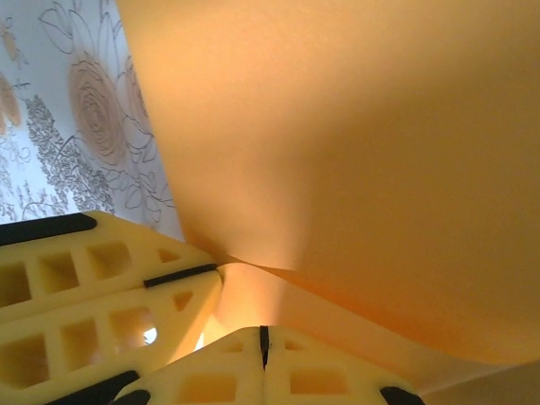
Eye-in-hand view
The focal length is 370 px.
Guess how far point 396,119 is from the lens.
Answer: Depth: 2.5 in.
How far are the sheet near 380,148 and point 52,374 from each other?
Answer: Looks like 3.2 in.
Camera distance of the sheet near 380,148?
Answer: Approximately 2.6 in.
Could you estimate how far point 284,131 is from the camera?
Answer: 3.1 in from the camera.
